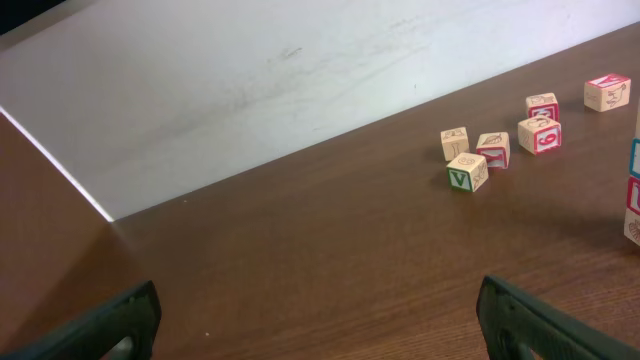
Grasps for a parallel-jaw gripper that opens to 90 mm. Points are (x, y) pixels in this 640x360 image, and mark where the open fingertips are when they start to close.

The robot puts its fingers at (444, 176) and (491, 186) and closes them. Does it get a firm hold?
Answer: Yes

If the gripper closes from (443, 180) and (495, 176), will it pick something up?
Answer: Yes

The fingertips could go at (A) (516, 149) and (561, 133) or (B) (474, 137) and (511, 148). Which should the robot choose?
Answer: A

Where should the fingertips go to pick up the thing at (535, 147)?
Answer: [[504, 137], [580, 143]]

